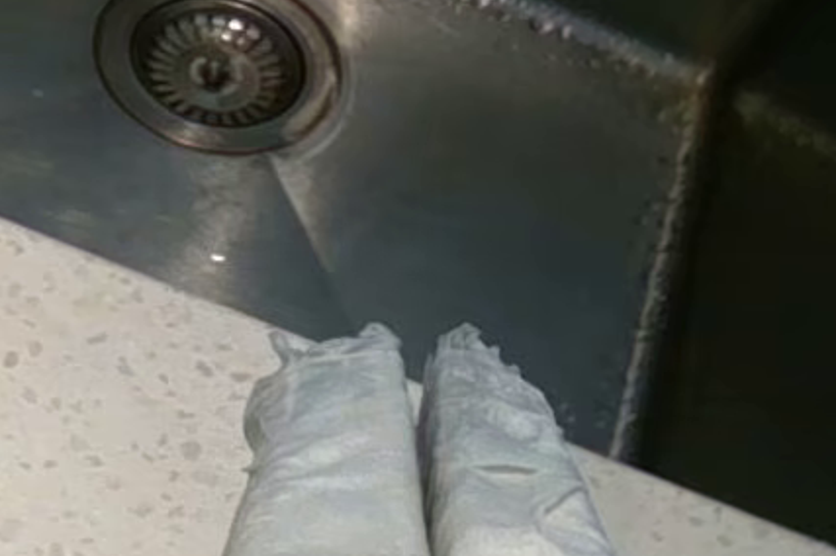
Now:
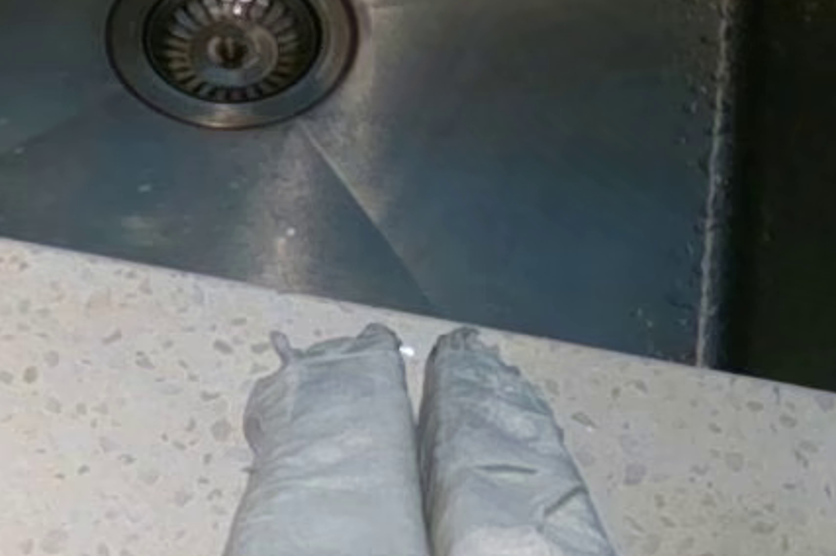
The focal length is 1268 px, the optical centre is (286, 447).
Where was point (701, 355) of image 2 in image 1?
[613, 458]
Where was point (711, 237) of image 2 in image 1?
[640, 348]
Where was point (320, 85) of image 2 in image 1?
[295, 125]
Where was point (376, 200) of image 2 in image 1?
[332, 249]
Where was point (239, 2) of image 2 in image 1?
[230, 29]
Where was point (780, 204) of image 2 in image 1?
[711, 330]
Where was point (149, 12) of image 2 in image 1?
[141, 20]
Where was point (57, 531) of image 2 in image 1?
[13, 520]
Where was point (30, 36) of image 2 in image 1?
[19, 17]
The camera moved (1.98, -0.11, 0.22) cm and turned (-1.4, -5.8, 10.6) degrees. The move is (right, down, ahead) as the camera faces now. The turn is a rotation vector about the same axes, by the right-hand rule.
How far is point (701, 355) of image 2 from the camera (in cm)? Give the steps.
Same point in image 1: (613, 458)
Lens distortion: small
With the camera's turn undone = (613, 458) rotated by (1.4, 5.8, -10.6) degrees = (747, 353)
Parallax in x = 747 - 701 = 46 px
Pixels from centre = 747 - 286 = 461 px
Depth = (focal length × move right - pixels from centre × move ahead) / parallax = (1268 × 1.98 - 461 × 0.22) / 46 = (2510.64 - 101.42) / 46 = 2409.22 / 46 = 52.4 cm
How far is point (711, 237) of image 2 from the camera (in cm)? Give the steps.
Same point in image 1: (640, 348)
Lens distortion: small
With the camera's turn undone = (640, 348) rotated by (1.4, 5.8, -10.6) degrees = (755, 235)
Parallax in x = 755 - 711 = 44 px
Pixels from centre = 755 - 286 = 469 px
Depth = (focal length × move right - pixels from centre × move ahead) / parallax = (1268 × 1.98 - 469 × 0.22) / 44 = (2510.64 - 103.18) / 44 = 2407.46 / 44 = 54.7 cm
